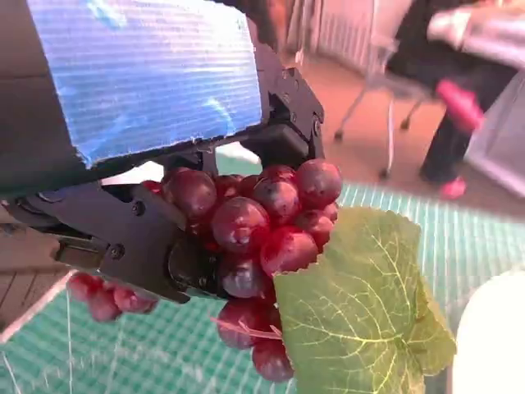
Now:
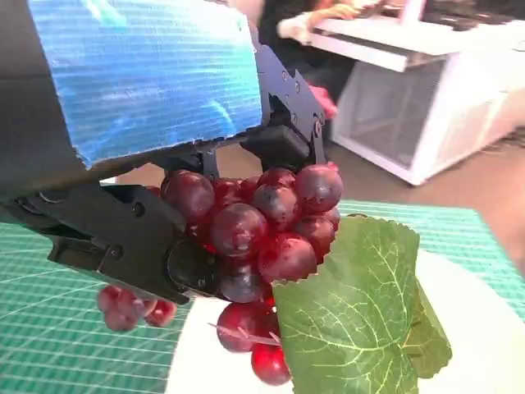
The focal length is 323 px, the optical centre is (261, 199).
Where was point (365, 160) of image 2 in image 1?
[499, 186]
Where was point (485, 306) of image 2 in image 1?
out of view
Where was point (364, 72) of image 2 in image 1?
[523, 84]
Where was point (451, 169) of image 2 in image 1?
out of view
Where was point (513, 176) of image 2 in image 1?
out of view
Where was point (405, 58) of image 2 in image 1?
out of view
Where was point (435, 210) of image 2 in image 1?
out of view
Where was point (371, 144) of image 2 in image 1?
[512, 168]
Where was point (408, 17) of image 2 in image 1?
out of view
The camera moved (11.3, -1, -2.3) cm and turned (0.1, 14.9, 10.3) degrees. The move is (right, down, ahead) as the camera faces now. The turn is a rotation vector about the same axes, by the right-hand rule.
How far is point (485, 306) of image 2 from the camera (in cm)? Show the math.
Same point in image 1: out of view, so can't triangulate
Depth by eye ≈ 23.7 cm
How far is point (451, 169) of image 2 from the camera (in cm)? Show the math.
Same point in image 1: out of view, so can't triangulate
Depth by eye ≈ 189.2 cm
